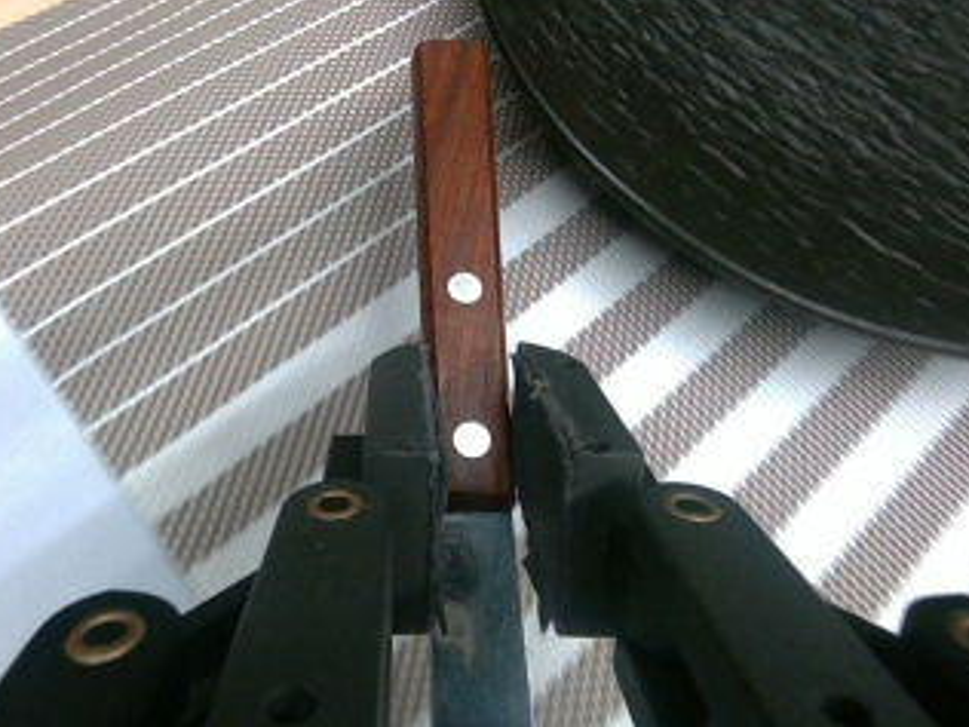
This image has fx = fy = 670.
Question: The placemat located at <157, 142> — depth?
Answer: It's 15.8 cm away.

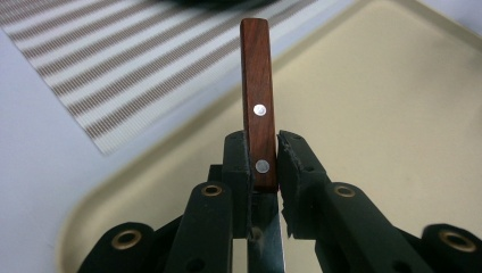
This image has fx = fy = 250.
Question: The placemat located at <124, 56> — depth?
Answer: It's 19.9 cm away.

